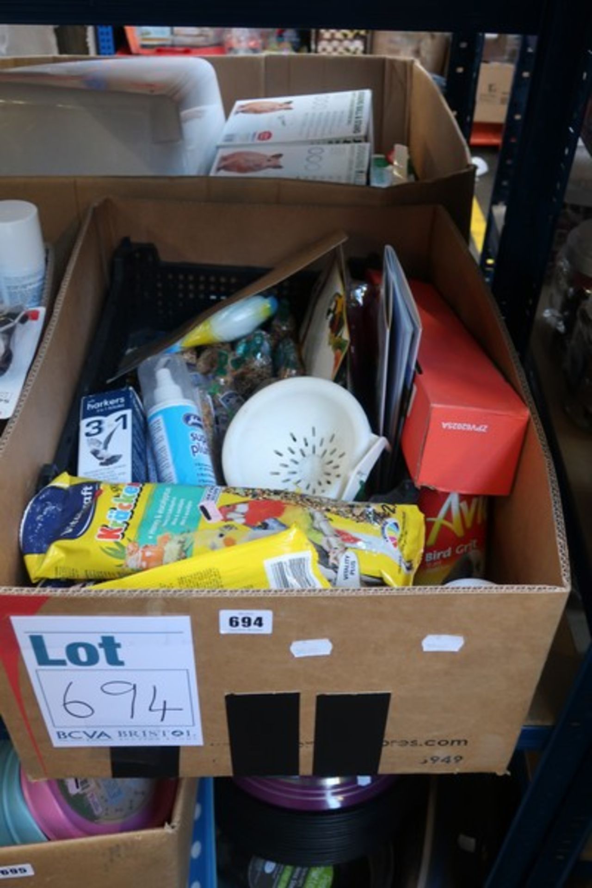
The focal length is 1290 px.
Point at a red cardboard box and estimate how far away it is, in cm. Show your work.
Location: (460, 409)
Edge pixels: (429, 284), (477, 492)
Size in pixels = √((477 - 429)² + (492 - 284)²) = 213 px
True size ≈ 18.2 cm
Depth = focal length × true size / size in pixels = 1290 × 18.2 / 213 = 110.2 cm
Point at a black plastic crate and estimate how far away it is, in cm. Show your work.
Location: (154, 315)
Edge pixels: (40, 477), (258, 267)
Size in pixels = √((258 - 40)² + (477 - 267)²) = 303 px
True size ≈ 32.4 cm
Depth = focal length × true size / size in pixels = 1290 × 32.4 / 303 = 137.9 cm
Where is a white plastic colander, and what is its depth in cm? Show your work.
Location: (302, 440)
Edge pixels: (225, 440), (385, 440)
Size in pixels = 385 - 225 = 160 px
True size ≈ 14.9 cm
Depth = focal length × true size / size in pixels = 1290 × 14.9 / 160 = 120.1 cm
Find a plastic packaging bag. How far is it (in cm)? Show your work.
Location: (238, 567)
Edge pixels: (96, 587), (317, 558)
Size in pixels = √((317 - 96)² + (587 - 558)²) = 223 px
True size ≈ 17.1 cm
Depth = focal length × true size / size in pixels = 1290 × 17.1 / 223 = 98.9 cm
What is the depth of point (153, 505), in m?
1.04
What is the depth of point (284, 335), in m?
1.35
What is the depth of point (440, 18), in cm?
113.2
